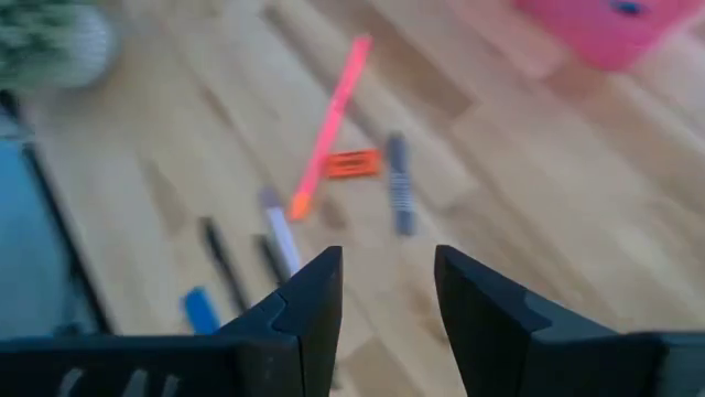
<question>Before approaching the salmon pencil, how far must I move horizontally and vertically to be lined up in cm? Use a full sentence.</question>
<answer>Pointing the fingers straight at the salmon pencil calls for a shift of 3.8cm left and 0.3cm up.</answer>
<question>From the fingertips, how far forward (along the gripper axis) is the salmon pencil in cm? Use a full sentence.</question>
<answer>The remaining forward travel before the fingers are even with the salmon pencil is 23.3cm.</answer>
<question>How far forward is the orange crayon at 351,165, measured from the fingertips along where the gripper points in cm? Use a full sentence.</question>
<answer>The orange crayon at 351,165 lies ahead of the gripper tips, along the gripper axis, by 20.4cm.</answer>
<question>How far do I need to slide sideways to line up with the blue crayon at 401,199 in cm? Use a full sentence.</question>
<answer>Lining my fingers up with the blue crayon at 401,199 takes a sideways move of 2.4cm right.</answer>
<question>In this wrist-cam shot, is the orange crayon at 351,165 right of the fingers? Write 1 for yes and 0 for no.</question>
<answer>0</answer>
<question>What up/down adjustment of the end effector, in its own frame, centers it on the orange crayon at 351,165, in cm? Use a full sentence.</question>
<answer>In the gripper frame, the vertical correction needed to align with the orange crayon at 351,165 is 2.6cm down.</answer>
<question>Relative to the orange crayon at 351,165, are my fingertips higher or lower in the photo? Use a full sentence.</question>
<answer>The fingertips are lower in the photo.</answer>
